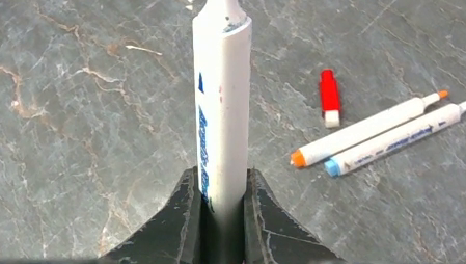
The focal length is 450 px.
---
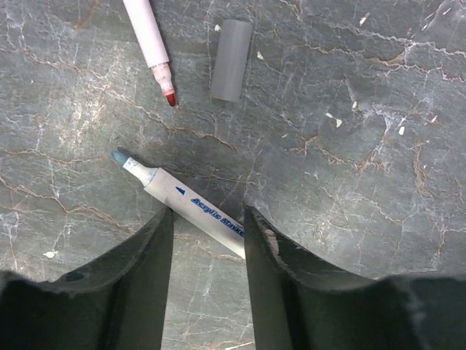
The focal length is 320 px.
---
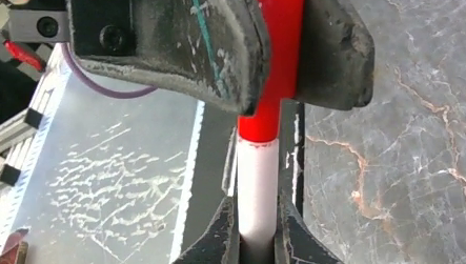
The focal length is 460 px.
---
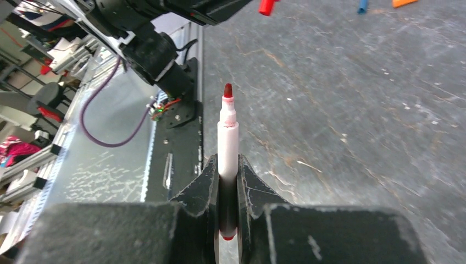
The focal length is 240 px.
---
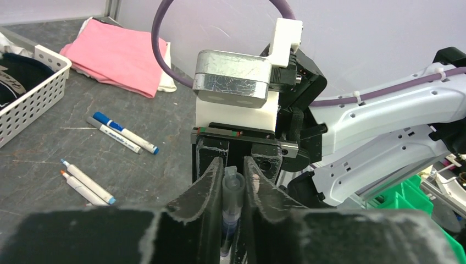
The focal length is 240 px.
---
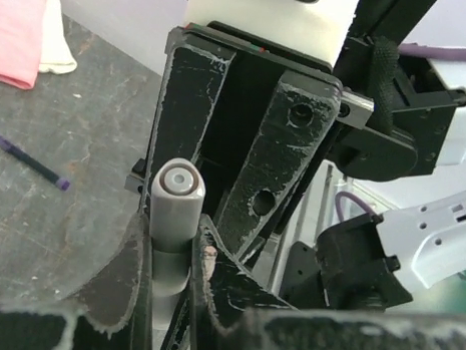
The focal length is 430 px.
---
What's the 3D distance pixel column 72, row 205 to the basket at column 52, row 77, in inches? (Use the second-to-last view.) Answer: 8 inches
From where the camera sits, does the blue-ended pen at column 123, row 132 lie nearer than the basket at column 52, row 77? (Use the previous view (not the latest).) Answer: no
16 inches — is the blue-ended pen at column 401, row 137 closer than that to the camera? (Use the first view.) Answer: yes
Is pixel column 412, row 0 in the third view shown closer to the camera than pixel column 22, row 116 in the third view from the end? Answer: yes
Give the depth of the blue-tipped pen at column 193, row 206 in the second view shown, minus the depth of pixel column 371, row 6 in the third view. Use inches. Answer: -10 inches
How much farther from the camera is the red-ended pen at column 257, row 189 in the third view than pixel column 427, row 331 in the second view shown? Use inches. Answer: 3 inches
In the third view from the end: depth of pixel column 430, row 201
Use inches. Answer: 9 inches
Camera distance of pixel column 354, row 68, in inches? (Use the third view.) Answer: 3 inches
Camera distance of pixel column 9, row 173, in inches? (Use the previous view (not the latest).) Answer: 13 inches
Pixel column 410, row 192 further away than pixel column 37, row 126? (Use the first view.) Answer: no
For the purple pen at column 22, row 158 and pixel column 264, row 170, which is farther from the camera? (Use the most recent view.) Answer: the purple pen at column 22, row 158
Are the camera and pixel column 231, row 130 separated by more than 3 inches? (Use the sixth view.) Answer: yes
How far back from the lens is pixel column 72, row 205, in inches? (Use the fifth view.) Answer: 14 inches
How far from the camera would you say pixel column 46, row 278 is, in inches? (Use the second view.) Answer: 6 inches
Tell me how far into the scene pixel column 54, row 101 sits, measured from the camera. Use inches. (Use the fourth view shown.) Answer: 72 inches
